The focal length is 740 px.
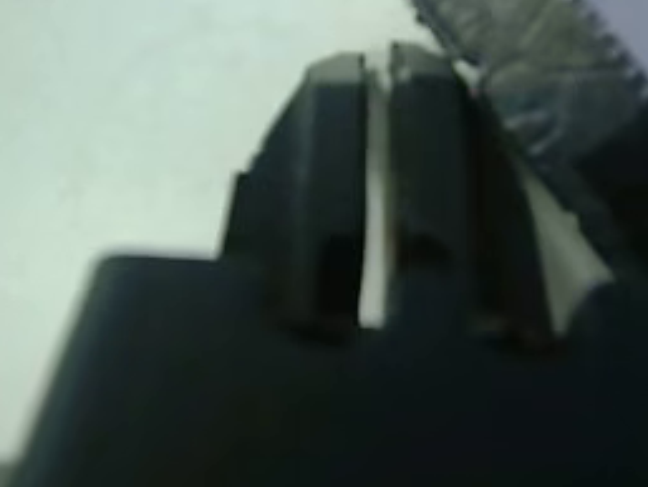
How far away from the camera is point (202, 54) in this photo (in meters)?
0.135

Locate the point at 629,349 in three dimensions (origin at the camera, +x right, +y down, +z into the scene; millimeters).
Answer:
(22, 8, 55)

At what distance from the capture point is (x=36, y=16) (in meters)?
0.145

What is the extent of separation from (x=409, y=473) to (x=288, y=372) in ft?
0.035

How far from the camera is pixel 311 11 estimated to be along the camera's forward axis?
0.421ft

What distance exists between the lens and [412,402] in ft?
0.168

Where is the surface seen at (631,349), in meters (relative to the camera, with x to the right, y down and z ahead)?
(0.022, 0.008, 0.055)

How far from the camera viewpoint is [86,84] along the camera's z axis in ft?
0.467

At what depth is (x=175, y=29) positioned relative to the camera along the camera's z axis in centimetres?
13.6

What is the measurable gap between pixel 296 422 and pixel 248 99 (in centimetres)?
9.2

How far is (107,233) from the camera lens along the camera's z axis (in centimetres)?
14.3

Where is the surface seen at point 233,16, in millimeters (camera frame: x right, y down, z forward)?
(-17, -41, 133)

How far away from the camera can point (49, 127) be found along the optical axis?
145 mm

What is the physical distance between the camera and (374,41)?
0.125 meters
